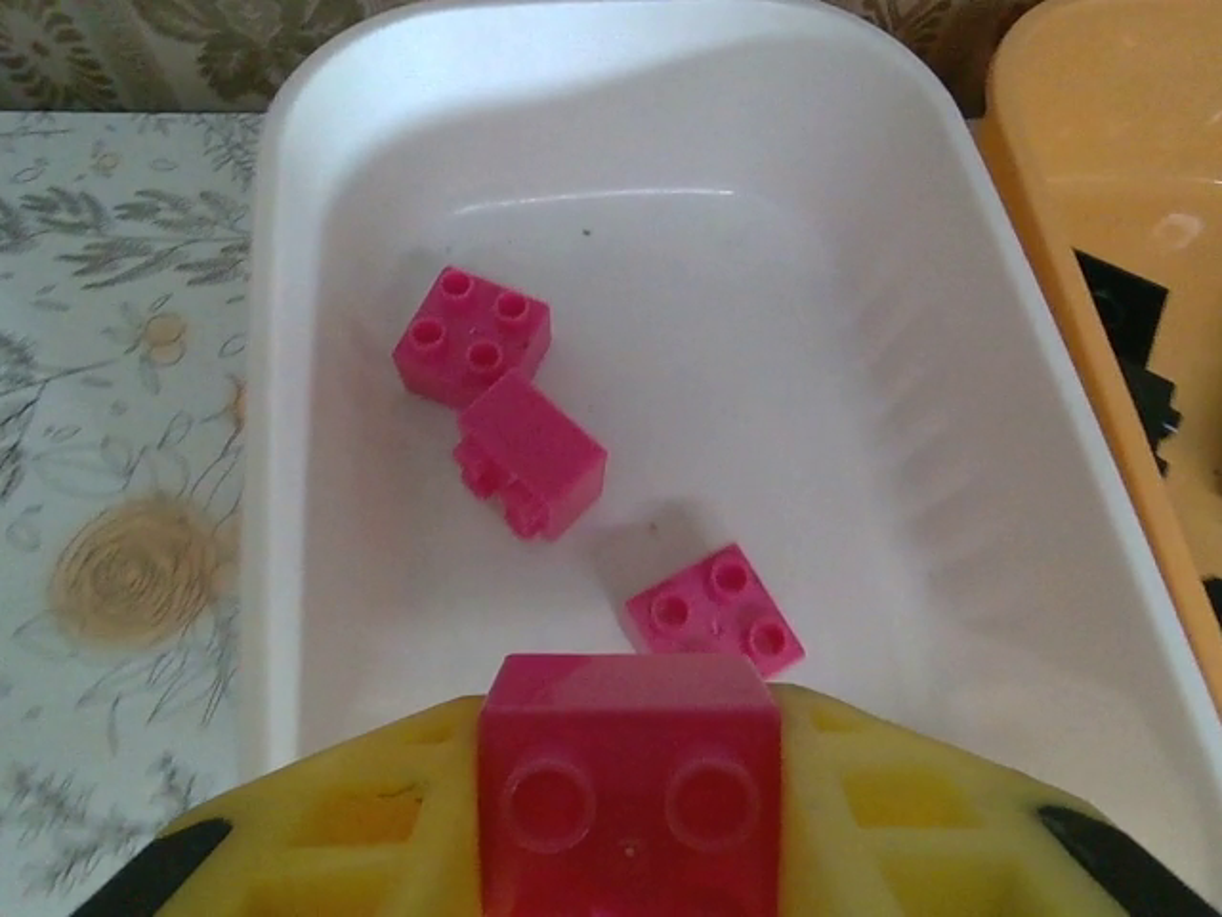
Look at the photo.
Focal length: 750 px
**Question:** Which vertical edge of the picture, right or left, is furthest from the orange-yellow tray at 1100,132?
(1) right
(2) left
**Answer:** 2

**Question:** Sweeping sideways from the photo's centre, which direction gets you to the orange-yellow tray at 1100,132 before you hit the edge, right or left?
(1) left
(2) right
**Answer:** 2

